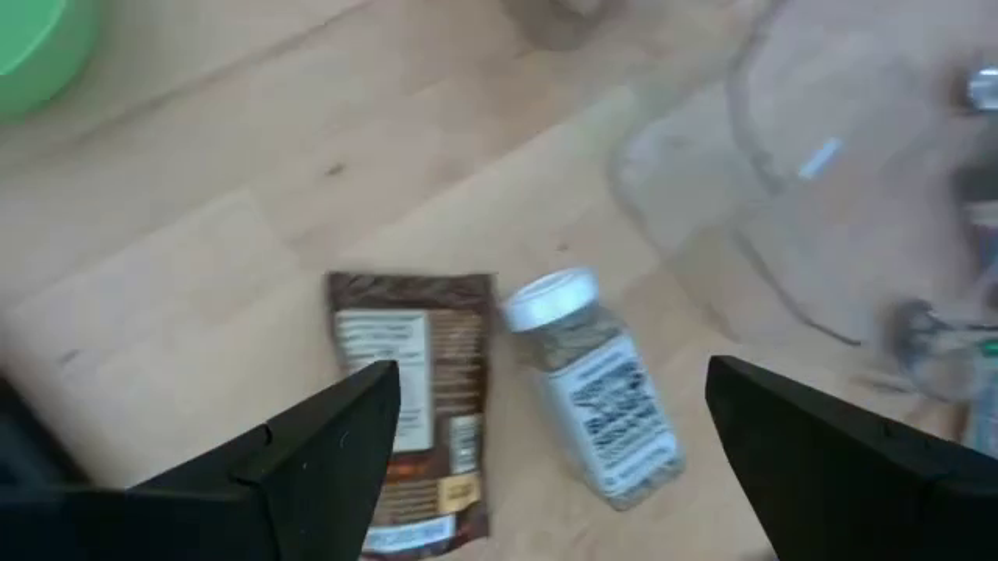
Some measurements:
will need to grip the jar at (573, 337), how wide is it Approximately 2 inches
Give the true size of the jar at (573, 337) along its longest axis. Approximately 4 inches
